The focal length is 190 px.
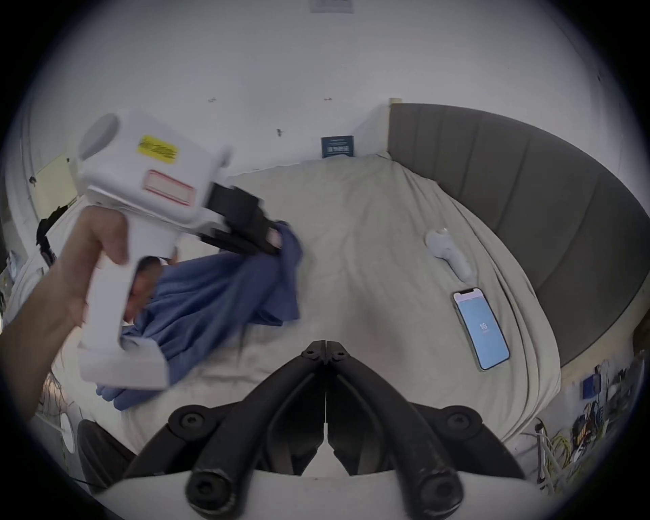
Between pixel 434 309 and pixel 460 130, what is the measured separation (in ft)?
1.549

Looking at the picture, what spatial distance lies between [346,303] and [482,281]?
0.261m

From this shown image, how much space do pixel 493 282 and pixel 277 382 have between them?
1.277 ft

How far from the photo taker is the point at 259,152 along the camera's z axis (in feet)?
3.037

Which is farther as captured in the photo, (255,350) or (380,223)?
(380,223)

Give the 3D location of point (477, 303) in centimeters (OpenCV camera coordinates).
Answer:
(26.1, 7.4, 25.7)

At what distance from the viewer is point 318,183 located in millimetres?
634

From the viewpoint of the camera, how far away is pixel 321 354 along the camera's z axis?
0.093m

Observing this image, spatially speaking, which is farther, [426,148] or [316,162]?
[316,162]

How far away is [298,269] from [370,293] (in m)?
0.141

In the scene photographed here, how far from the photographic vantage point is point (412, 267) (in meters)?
0.330

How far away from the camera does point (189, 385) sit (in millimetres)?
206

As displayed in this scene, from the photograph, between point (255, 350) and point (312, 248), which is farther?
point (312, 248)

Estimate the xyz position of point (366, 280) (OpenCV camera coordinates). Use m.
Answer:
(0.070, 0.035, 0.322)

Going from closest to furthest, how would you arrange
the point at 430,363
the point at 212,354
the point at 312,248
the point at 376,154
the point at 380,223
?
the point at 430,363
the point at 212,354
the point at 312,248
the point at 380,223
the point at 376,154

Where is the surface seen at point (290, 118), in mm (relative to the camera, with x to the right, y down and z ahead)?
(-179, -744, 825)

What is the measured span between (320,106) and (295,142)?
243mm

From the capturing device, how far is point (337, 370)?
8.0 centimetres

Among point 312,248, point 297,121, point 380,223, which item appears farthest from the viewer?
point 297,121

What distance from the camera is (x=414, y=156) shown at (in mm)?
631

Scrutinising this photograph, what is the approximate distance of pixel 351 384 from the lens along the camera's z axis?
69 millimetres

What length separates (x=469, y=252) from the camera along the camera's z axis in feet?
1.068

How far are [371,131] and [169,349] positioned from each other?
1.216m
